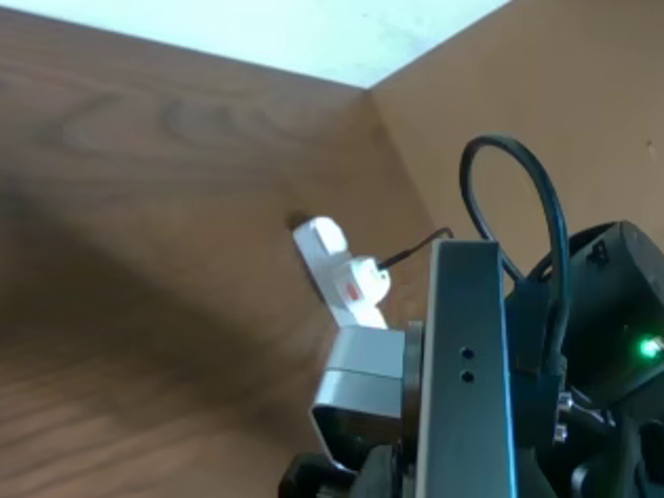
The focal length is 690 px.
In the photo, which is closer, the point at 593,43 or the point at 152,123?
the point at 152,123

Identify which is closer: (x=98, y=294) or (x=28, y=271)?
(x=28, y=271)

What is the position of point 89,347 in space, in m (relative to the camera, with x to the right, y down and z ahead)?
(-0.149, 0.062, 0.473)

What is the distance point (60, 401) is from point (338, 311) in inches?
13.48

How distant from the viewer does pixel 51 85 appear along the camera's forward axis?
557 millimetres

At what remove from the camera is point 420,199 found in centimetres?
113.3

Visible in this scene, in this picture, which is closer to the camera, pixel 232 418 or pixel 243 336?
pixel 232 418

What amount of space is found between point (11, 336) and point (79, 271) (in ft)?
0.238

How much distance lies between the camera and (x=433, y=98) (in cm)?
111.0

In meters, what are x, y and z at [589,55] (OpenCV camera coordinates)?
(0.386, -0.293, 0.981)

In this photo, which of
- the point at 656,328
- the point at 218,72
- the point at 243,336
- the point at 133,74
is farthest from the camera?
the point at 218,72

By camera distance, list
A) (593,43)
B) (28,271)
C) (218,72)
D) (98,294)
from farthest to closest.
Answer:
1. (593,43)
2. (218,72)
3. (98,294)
4. (28,271)

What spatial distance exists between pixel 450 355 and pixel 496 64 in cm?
104.6

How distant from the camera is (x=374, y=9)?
85.4cm

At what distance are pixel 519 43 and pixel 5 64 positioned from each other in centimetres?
74.4

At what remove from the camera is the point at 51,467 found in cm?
41.5

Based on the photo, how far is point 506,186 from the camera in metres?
1.057

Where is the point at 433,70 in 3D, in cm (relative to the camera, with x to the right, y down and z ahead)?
(16.6, -29.1, 110.8)

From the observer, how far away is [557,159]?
3.332 ft

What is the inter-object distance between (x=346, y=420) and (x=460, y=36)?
3.327ft

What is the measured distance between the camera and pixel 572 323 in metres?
0.239

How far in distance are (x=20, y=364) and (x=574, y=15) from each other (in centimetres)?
88.0

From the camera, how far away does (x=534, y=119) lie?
1030 mm
